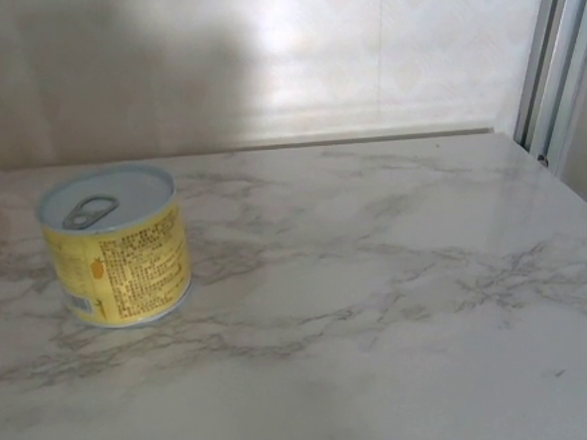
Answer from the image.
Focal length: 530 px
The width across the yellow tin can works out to 7.0 cm.
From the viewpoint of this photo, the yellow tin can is 25.7 cm away.
